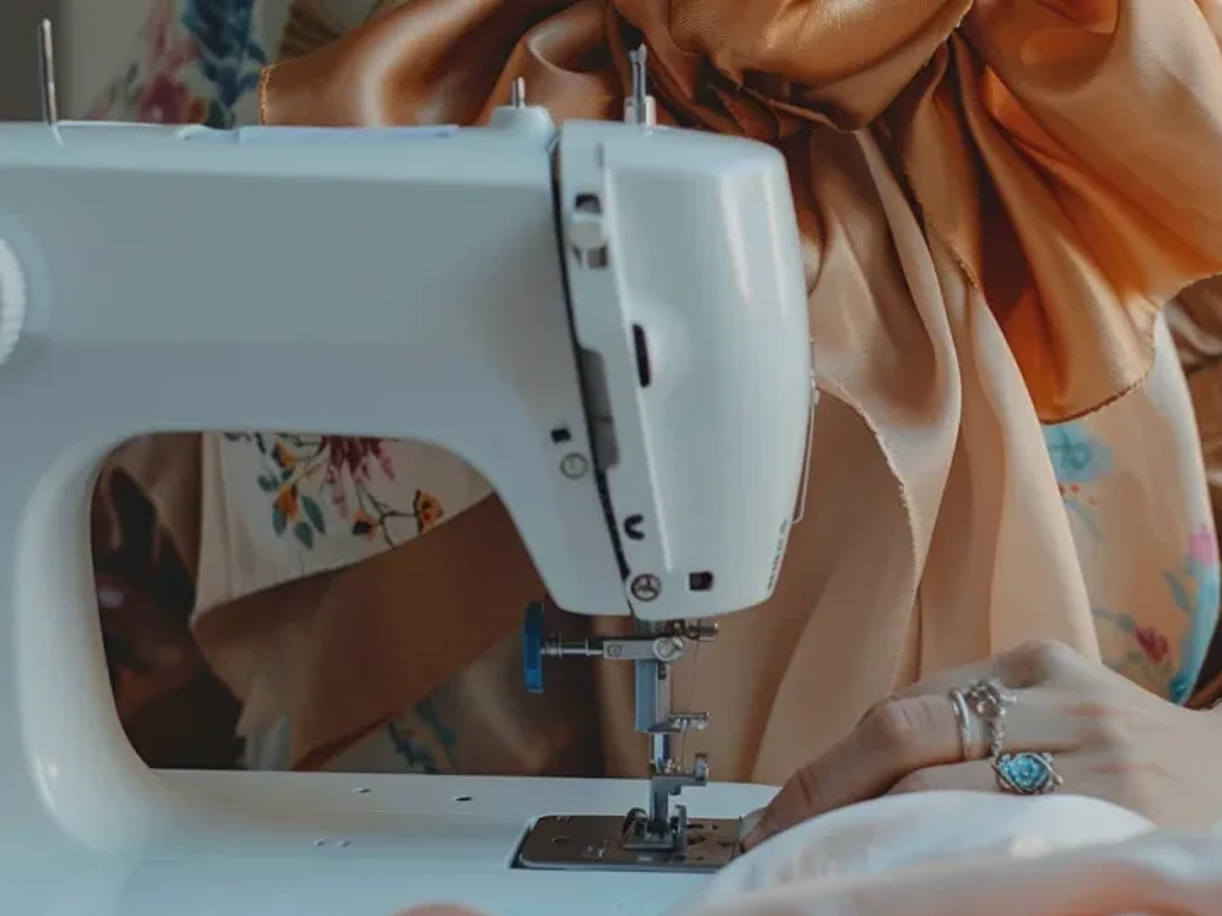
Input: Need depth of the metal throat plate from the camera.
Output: Approx. 76.8 centimeters
